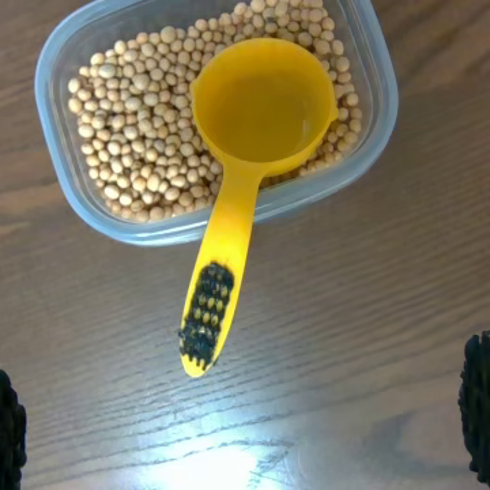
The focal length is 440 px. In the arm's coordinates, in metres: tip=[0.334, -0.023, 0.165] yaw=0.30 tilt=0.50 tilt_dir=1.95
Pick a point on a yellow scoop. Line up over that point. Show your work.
Yellow scoop: pixel (263, 90)
Where the gripper would land: (238, 318)
Error right in the picture ≈ 0.013 m
Error up in the picture ≈ 0.116 m
Picture right, in the arm's axes = (cos(yaw), sin(yaw)) = (cos(0.30), sin(0.30)) = (0.955, 0.296)
Picture up, in the arm's axes = (-sin(yaw), cos(yaw)) = (-0.296, 0.955)
Move = error right × picture right + error up × picture up = 0.013 × (0.955, 0.296) + 0.116 × (-0.296, 0.955) = (-0.022, 0.115) m
Goal = tip + move = (0.334, -0.023) + (-0.022, 0.115) = (0.312, 0.092) m
Distance to move = √((-0.022)² + 0.115²) = 0.117 m
Lined up to begin with (within 0.02 m)? 0.117 ≥ 0.02, so no
